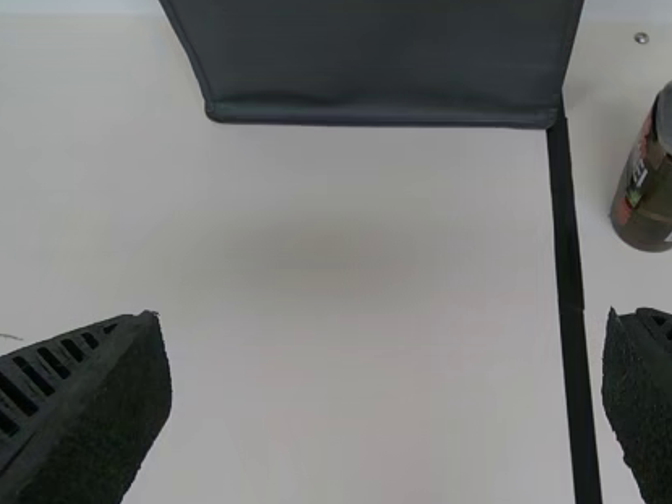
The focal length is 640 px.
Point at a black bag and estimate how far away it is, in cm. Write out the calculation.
Position in the image: (318, 12)
Opposite edges: (167, 13), (578, 13)
Apparent size = 578 - 167 = 411 px
Real size ≈ 29.3 cm
Depth = focal length · real size / apparent size = 640 · 29.3 / 411 = 45.6 cm
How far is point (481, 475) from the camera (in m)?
0.422
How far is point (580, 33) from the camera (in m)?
0.600
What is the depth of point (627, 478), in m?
0.422
